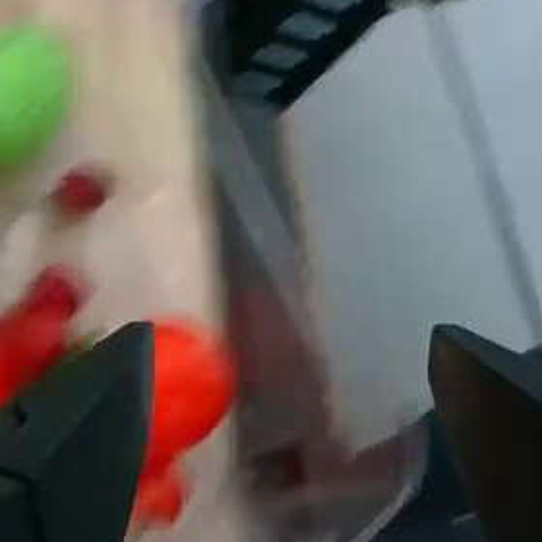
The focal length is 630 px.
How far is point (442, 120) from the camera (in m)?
2.251
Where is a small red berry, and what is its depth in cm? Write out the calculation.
Position in the image: (84, 188)
Opposite edges: (61, 210), (104, 168)
Span in pixels = √((104 - 61)² + (210 - 168)²) = 60 px
Physical span ≈ 2.8 cm
Depth = focal length × physical span / span in pixels = 630 × 2.8 / 60 = 29.4 cm
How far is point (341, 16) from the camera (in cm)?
58.3
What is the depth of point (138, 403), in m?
0.091
